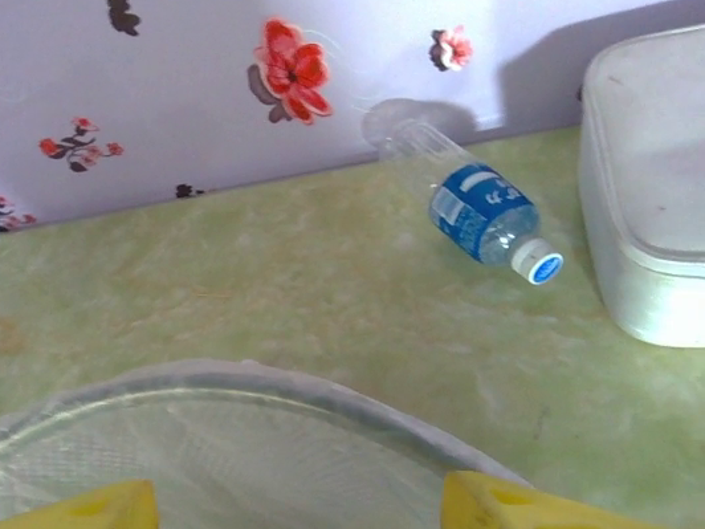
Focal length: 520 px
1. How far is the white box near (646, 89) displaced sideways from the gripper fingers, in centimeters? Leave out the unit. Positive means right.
25.9
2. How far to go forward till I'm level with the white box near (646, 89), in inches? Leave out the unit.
13.1
